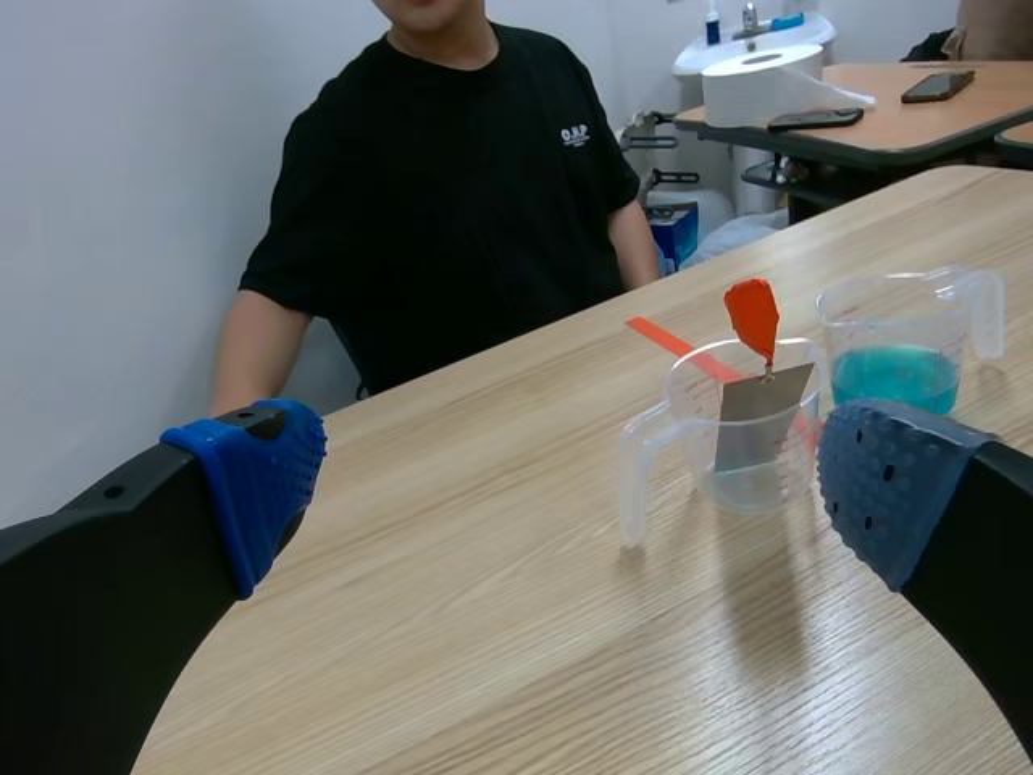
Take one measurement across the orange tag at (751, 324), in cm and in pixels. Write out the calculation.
True size ≈ 1.8 cm
Endpoints: (735, 330), (778, 317)
Size in pixels = √((778 − 735)² + (330 − 317)²) = 45 px
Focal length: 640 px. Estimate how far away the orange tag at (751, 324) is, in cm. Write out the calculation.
Distance = focal length × true size / size in pixels = 640 × 1.8 / 45 = 25.6 cm
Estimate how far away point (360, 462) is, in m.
0.569
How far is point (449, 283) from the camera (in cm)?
81.5
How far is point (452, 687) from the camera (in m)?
0.351
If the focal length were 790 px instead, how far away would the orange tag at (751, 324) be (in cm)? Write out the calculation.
Distance = focal length × true size / size in pixels = 790 × 1.8 / 45 = 31.6 cm
